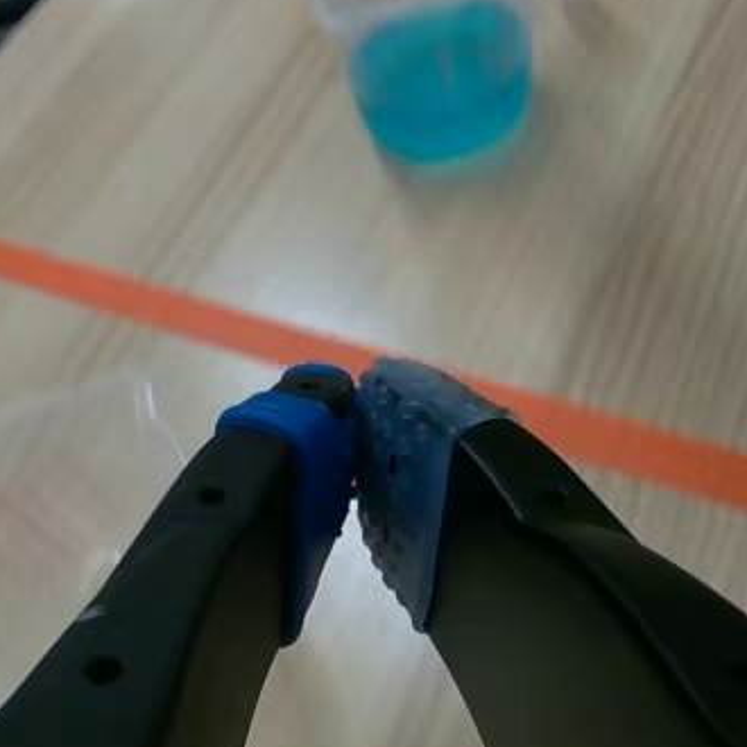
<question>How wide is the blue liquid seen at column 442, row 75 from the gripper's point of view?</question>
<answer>around 7.2 centimeters</answer>
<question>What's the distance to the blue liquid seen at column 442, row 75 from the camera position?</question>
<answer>around 35.2 centimeters</answer>
